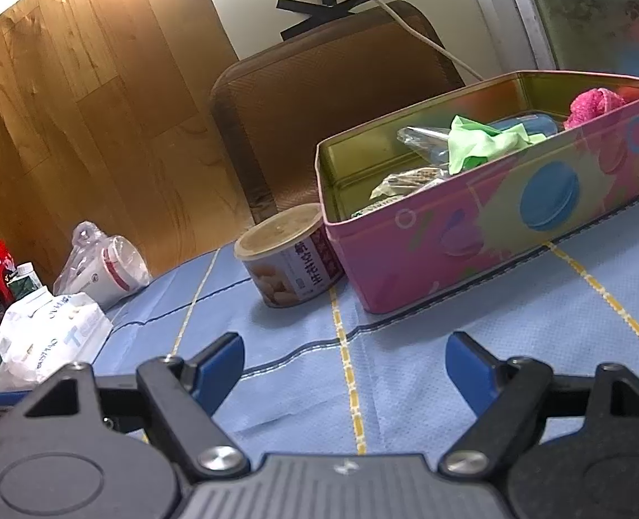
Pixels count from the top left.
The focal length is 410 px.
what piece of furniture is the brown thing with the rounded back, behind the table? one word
chair
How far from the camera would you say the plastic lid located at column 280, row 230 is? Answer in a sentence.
The camera sees the plastic lid located at column 280, row 230 at a depth of 13.2 inches.
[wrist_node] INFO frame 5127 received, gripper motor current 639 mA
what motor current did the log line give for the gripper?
the log gave a gripper motor current of 639 mA.
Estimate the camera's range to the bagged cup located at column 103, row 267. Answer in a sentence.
The photo places the bagged cup located at column 103, row 267 at a depth of 21.0 inches.
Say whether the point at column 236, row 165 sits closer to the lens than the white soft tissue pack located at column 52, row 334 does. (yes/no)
no
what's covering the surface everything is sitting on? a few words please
a blue cloth with stitched lines
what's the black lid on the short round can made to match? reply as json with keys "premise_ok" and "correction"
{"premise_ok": false, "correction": "the lid on the short round can is beige, not black"}
